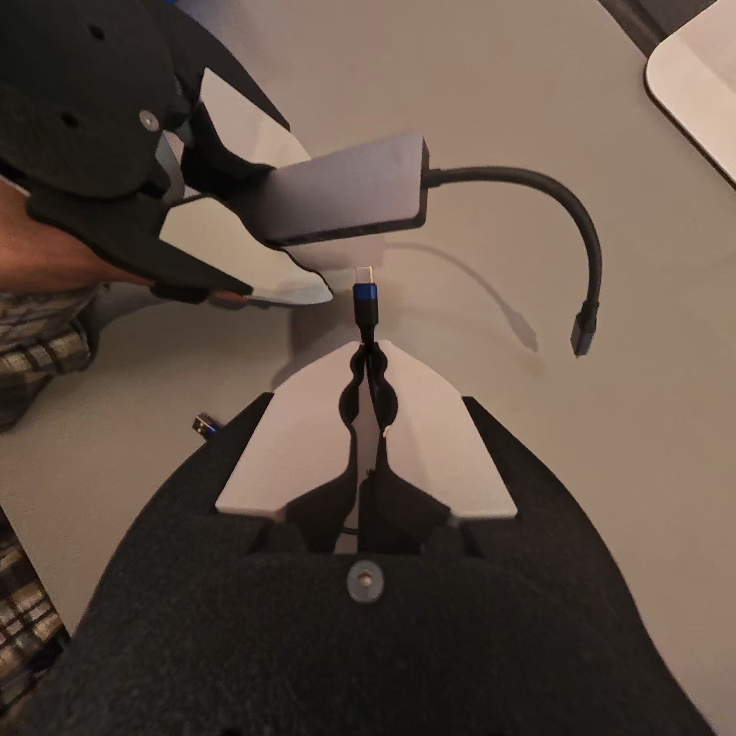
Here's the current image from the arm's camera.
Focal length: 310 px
What distance separates the table located at [613, 445] from the camera in inches? Leave out the unit.
8.1
what is distance of point [384, 55] to the camera
(Unit: inches) Leave out the unit.
9.3
hey which is further back, point [313, 206] or the USB-A plug located at [203, 424]
USB-A plug located at [203, 424]
Which is further off, point [461, 405] or point [101, 318]?
point [101, 318]
If I drew a straight line from the table located at [613, 445] to the USB-A plug located at [203, 424], how long would it be in inches? Leave out the unit.
11.2
